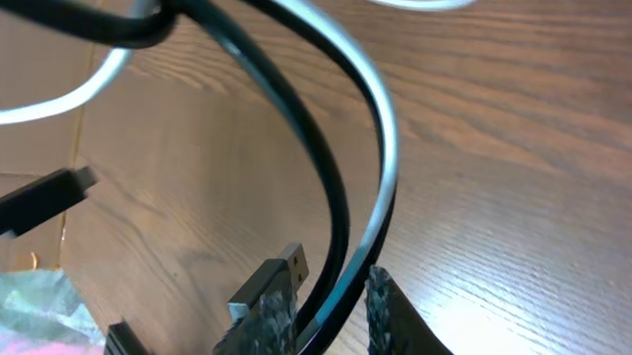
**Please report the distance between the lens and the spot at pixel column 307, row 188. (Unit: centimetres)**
34

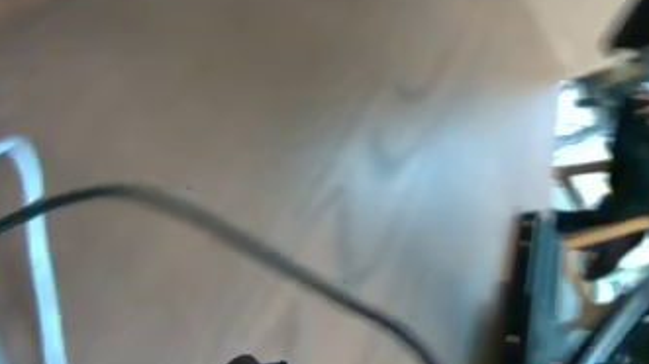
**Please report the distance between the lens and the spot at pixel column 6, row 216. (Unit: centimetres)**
26

